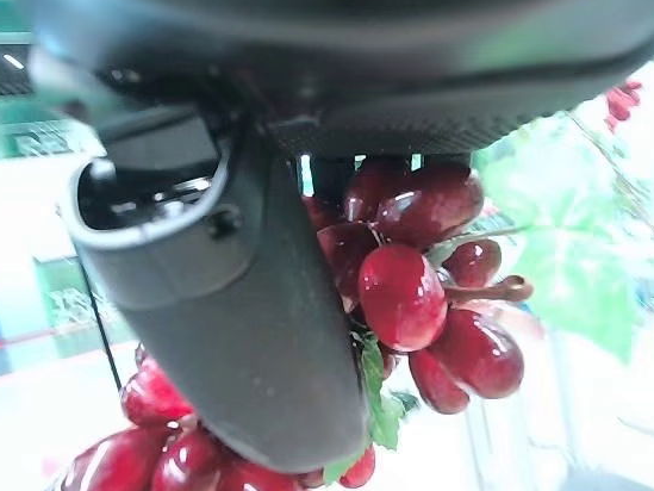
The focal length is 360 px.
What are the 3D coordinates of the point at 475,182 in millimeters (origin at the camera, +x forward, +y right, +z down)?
(88, 37, -16)

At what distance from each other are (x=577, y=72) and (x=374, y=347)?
69 mm

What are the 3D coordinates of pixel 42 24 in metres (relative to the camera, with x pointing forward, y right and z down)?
(0.045, -0.034, -0.027)

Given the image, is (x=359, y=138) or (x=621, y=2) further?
(x=359, y=138)

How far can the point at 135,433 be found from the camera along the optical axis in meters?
0.098

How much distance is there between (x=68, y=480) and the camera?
93 mm

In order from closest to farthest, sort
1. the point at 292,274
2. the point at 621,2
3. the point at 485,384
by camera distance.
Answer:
the point at 621,2, the point at 292,274, the point at 485,384

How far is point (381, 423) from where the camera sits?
99mm

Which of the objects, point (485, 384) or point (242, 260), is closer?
point (242, 260)

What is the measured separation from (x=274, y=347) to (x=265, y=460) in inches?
1.39

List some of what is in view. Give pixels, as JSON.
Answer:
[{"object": "red grapes", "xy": [404, 293]}]

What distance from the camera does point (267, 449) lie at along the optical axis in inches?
3.11

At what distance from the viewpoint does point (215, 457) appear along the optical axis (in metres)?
0.090

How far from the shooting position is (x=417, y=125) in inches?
2.35

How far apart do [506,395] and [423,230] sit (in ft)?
0.148

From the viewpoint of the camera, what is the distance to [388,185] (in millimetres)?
95

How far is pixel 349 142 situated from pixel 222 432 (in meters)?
0.064

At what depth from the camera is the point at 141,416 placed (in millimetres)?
100
